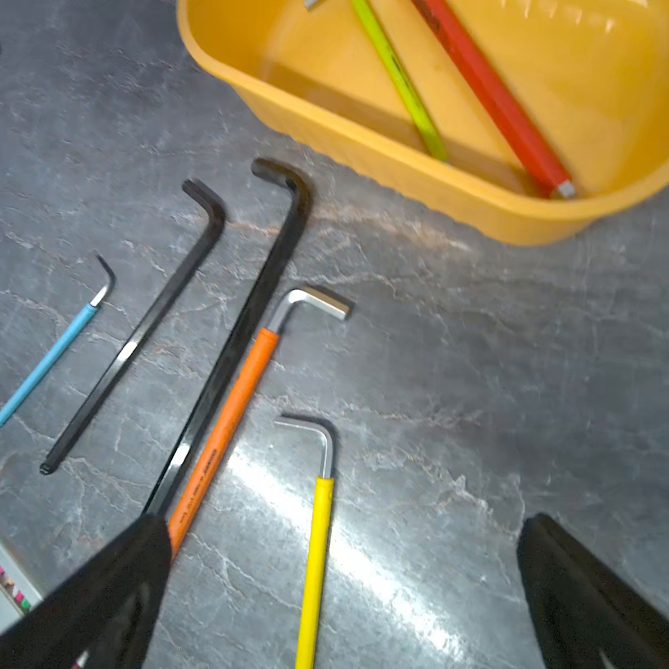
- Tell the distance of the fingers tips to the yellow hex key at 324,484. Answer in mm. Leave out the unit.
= 106
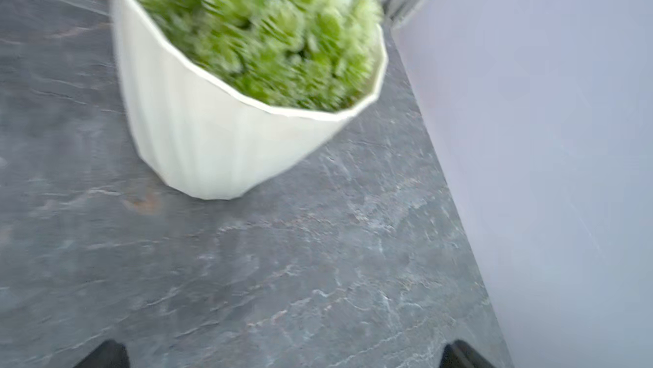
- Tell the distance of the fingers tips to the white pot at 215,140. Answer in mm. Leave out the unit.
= 90
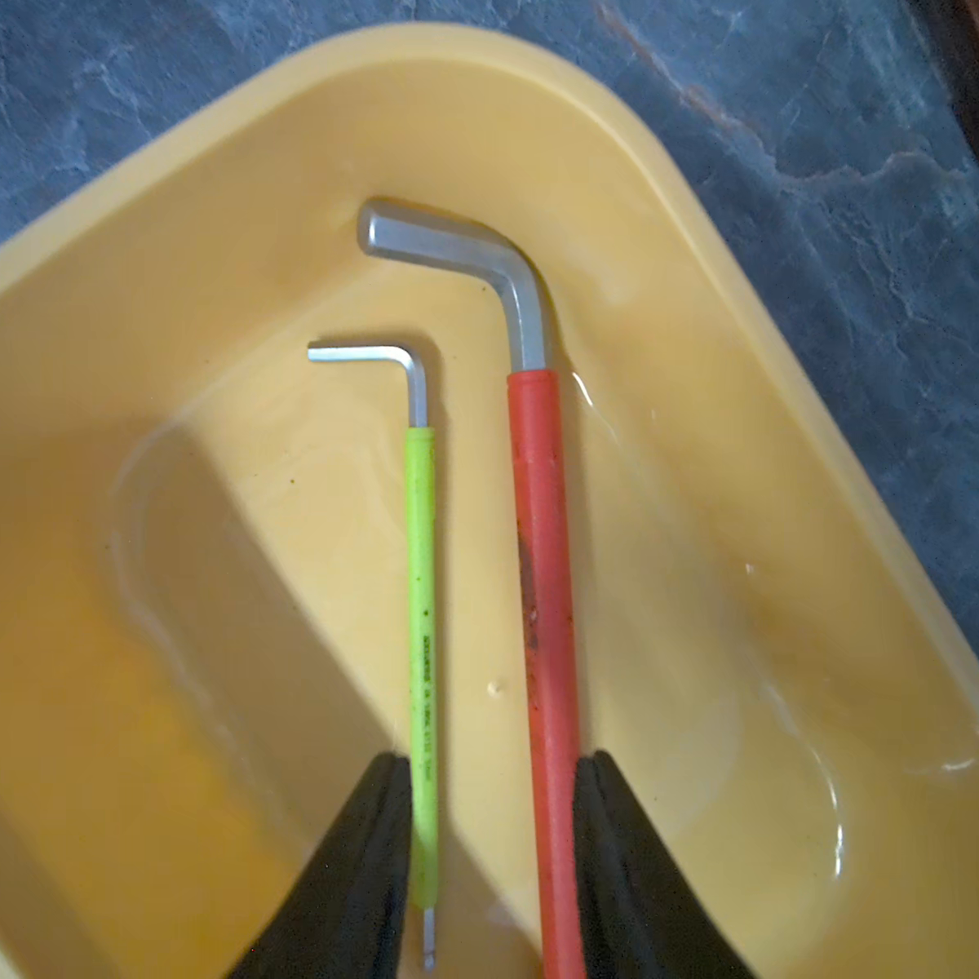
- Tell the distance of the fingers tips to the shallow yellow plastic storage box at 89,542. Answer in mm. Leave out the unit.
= 113
